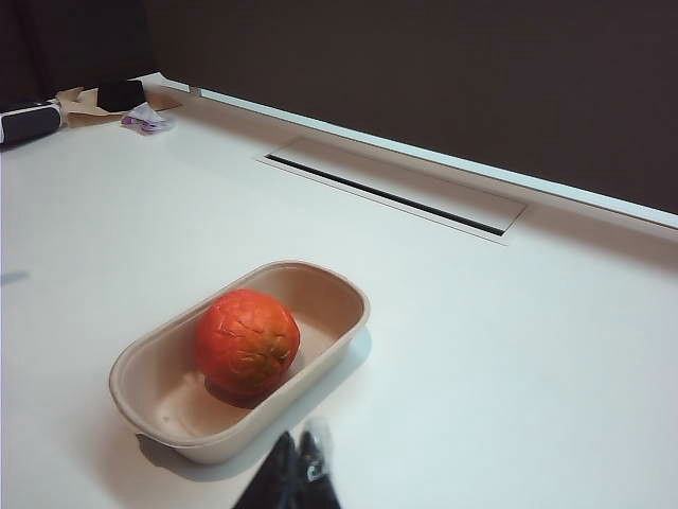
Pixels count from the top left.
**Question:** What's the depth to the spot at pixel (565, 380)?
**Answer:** Close to 384 mm.

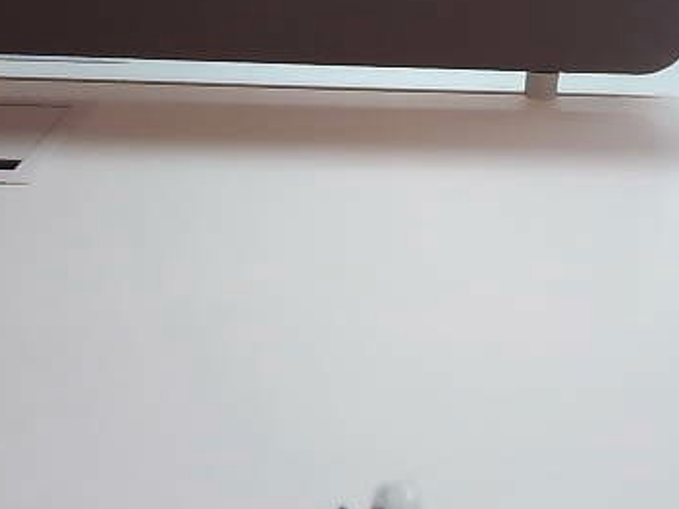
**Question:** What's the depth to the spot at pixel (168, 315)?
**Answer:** Close to 410 mm.

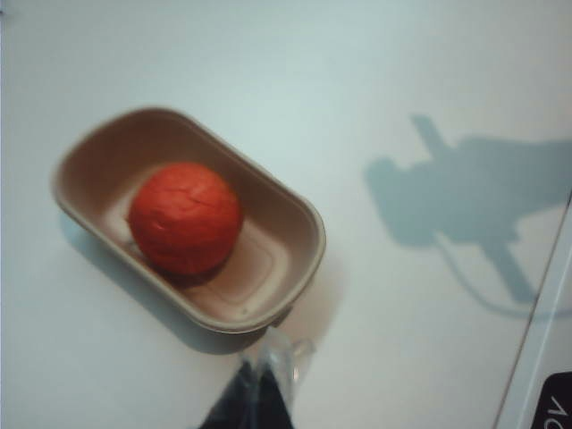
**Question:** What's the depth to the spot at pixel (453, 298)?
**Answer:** Close to 312 mm.

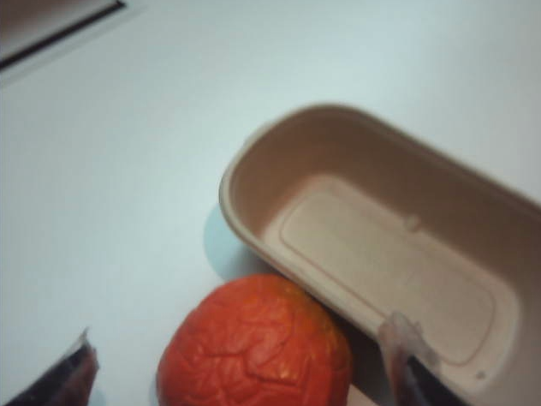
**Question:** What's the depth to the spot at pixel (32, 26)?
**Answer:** Close to 347 mm.

